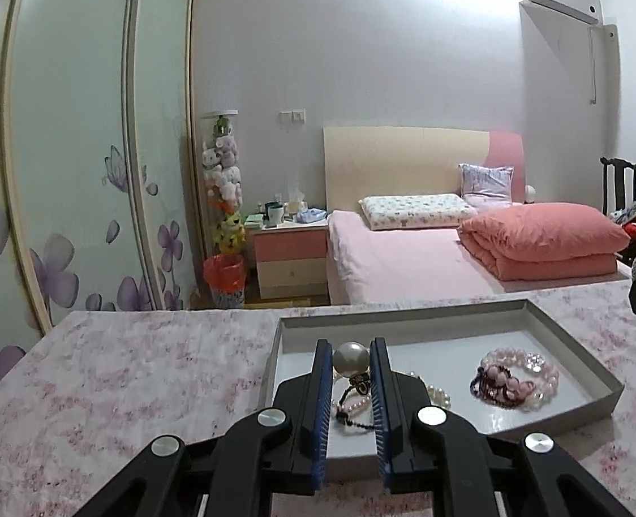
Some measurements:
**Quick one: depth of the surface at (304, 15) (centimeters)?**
The camera is 196.5 centimeters from the surface at (304, 15).

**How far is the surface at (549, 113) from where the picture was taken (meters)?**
That's 2.192 meters.

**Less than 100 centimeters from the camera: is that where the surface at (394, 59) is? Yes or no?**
No.

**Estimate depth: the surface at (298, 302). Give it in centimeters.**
The depth is 212.5 centimeters.

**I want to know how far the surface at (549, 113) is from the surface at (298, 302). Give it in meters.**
It comes to 2.443 meters.

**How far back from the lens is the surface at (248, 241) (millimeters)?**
That's 2238 millimeters.

